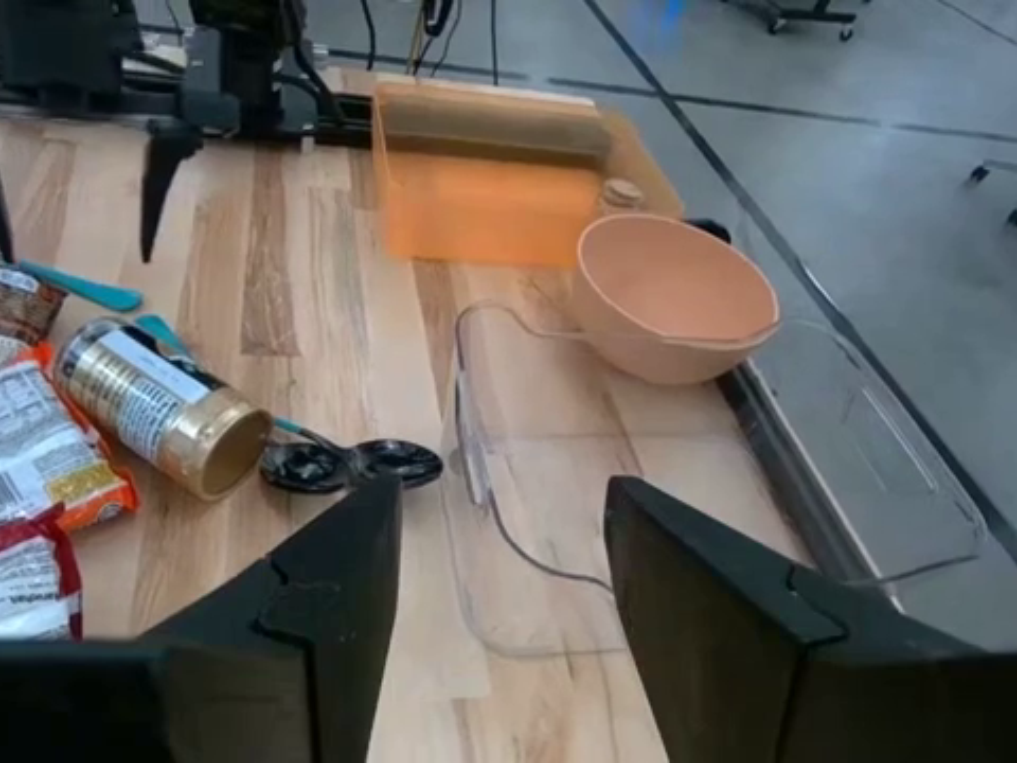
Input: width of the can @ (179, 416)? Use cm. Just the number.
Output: 5.8
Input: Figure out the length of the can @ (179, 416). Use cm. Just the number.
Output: 11.9
